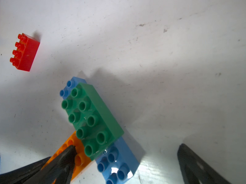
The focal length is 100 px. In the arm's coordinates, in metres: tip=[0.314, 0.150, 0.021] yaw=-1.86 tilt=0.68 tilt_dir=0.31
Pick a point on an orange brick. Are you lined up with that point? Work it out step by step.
Orange brick: pixel (79, 159)
Going straight down, the gripper lands at: (137, 140)
Gap right in the picture ≈ -0.039 m
Gap up in the picture ≈ -0.007 m
Picture right, in the arm's axes = (cos(yaw), sin(yaw)) = (cos(-1.86), sin(-1.86)) = (-0.285, -0.958)
Picture up, in the arm's axes = (-sin(yaw), cos(yaw)) = (0.958, -0.285)
Move = gap right × picture right + gap up × picture up = -0.039 × (-0.285, -0.958) + (-0.007) × (0.958, -0.285) = (0.004, 0.039) m
New position = tip + move = (0.314, 0.150) + (0.004, 0.039) = (0.318, 0.189) m
Length of the move = √(0.004² + 0.039²) = 0.039 m
Lined up (within 0.02 m)? 0.039 ≥ 0.02, so no
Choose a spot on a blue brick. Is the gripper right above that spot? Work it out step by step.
Blue brick: pixel (118, 164)
Going straight down, the gripper lands at: (137, 140)
Gap right in the picture ≈ -0.012 m
Gap up in the picture ≈ -0.016 m
Picture right, in the arm's axes = (cos(yaw), sin(yaw)) = (cos(-1.86), sin(-1.86)) = (-0.285, -0.958)
Picture up, in the arm's axes = (-sin(yaw), cos(yaw)) = (0.958, -0.285)
Move = gap right × picture right + gap up × picture up = -0.012 × (-0.285, -0.958) + (-0.016) × (0.958, -0.285) = (-0.012, 0.016) m
New position = tip + move = (0.314, 0.150) + (-0.012, 0.016) = (0.302, 0.166) m
Length of the move = √((-0.012)² + 0.016²) = 0.02000 m
Lined up (within 0.02 m)? 0.02000 ≥ 0.02, so no
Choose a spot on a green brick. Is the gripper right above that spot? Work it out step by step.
Green brick: pixel (92, 119)
Going straight down, the gripper lands at: (137, 140)
Gap right in the picture ≈ -0.029 m
Gap up in the picture ≈ 0.026 m
Picture right, in the arm's axes = (cos(yaw), sin(yaw)) = (cos(-1.86), sin(-1.86)) = (-0.285, -0.958)
Picture up, in the arm's axes = (-sin(yaw), cos(yaw)) = (0.958, -0.285)
Move = gap right × picture right + gap up × picture up = -0.029 × (-0.285, -0.958) + 0.026 × (0.958, -0.285) = (0.033, 0.020) m
New position = tip + move = (0.314, 0.150) + (0.033, 0.020) = (0.347, 0.170) m
Length of the move = √(0.033² + 0.020²) = 0.039 m
Lined up (within 0.02 m)? 0.039 ≥ 0.02, so no
